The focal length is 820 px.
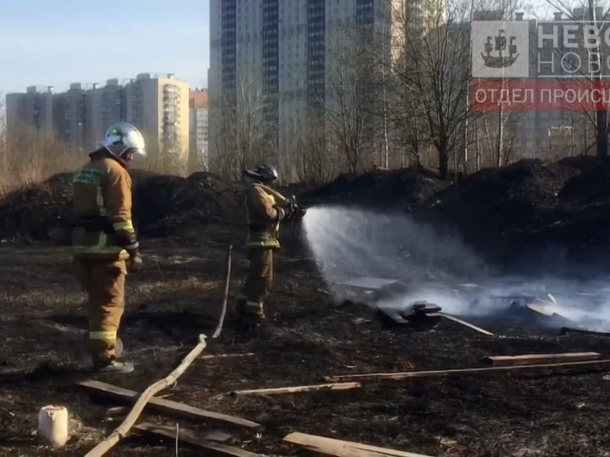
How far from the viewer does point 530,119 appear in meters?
37.7

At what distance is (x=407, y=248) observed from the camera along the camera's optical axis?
16642 mm

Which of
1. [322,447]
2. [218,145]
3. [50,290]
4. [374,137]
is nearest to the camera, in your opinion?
[322,447]

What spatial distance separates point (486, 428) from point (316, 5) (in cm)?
3792

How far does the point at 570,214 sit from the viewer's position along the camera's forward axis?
16043mm

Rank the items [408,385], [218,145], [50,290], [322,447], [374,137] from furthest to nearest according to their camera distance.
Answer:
[218,145]
[374,137]
[50,290]
[408,385]
[322,447]

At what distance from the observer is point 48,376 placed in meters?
6.37

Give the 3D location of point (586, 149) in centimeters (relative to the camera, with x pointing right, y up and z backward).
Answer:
(812, 227, -2346)

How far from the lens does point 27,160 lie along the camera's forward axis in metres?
31.8

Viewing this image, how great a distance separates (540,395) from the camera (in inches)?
232

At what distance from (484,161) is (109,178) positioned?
2169cm

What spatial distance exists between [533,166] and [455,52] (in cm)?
532

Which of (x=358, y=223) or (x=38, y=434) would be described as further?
(x=358, y=223)

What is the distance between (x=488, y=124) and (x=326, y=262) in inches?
626

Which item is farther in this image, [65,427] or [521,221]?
[521,221]

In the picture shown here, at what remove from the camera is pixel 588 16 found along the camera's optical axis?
2193cm

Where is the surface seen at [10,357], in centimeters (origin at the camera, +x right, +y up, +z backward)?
(-260, -114, -722)

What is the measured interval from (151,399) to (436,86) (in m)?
18.4

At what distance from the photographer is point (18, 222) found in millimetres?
21772

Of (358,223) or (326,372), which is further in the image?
(358,223)

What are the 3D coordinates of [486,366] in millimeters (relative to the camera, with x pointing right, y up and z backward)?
(1507, -1148, -6748)

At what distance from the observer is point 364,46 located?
28.7 metres

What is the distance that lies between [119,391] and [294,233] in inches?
469
